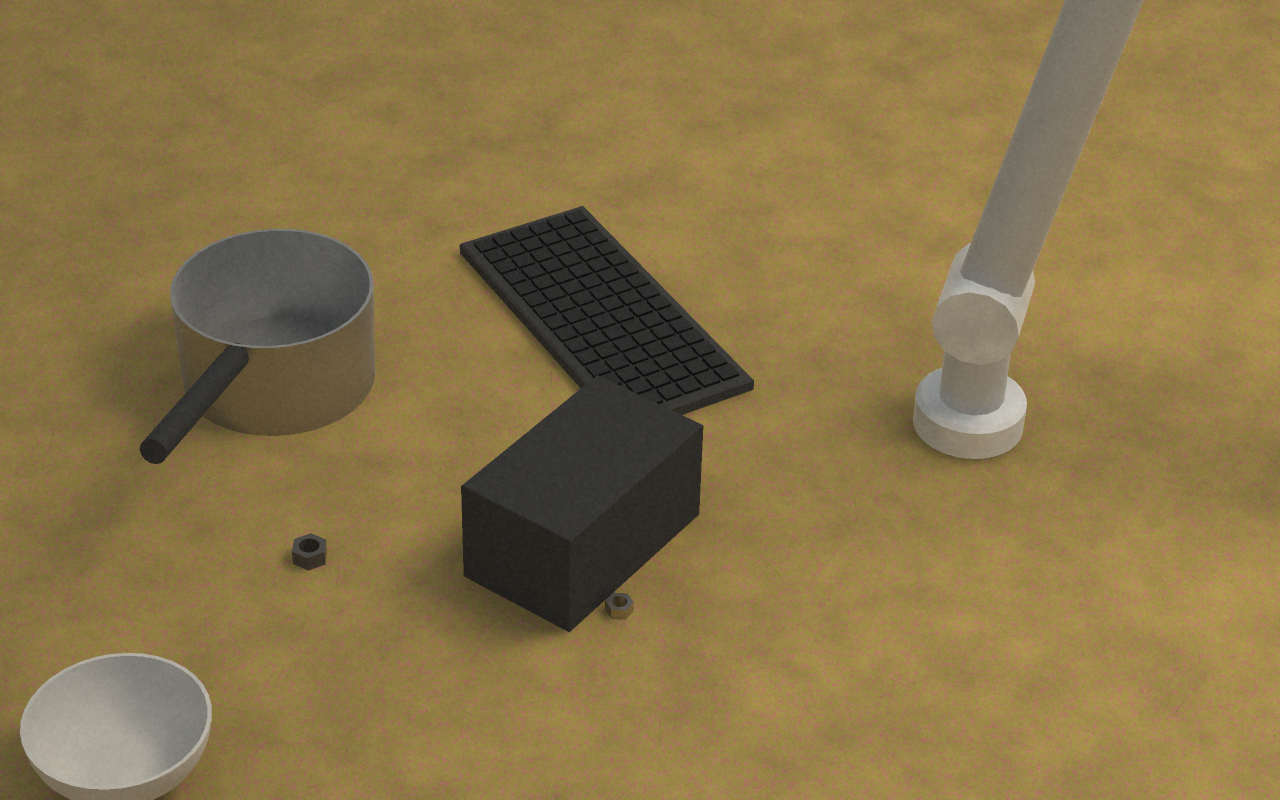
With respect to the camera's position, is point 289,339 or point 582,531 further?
point 289,339

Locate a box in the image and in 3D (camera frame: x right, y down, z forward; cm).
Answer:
(581, 502), at (-4.5, 7.8, 197.8)

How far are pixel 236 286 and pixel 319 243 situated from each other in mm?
86

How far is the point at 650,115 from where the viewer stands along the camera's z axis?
258.3 cm

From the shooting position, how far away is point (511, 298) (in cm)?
231.7

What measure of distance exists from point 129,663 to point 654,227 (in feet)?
2.444

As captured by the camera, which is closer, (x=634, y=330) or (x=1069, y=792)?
(x=1069, y=792)

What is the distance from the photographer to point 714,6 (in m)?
2.752

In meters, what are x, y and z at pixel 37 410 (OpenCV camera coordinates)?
(-0.511, 0.009, 2.201)

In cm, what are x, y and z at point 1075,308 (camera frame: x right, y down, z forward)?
(39.3, -8.3, 234.6)

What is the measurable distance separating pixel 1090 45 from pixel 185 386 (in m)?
0.815

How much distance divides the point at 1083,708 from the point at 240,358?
728 mm

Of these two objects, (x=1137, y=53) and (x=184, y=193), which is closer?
(x=184, y=193)

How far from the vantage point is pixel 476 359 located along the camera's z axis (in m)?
2.269

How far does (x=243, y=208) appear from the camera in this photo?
2442 mm

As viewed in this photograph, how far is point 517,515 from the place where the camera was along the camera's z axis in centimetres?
196.7

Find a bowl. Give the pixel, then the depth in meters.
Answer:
[117,727], 1.907 meters

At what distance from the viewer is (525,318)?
2298mm

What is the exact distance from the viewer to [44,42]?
104.99 inches
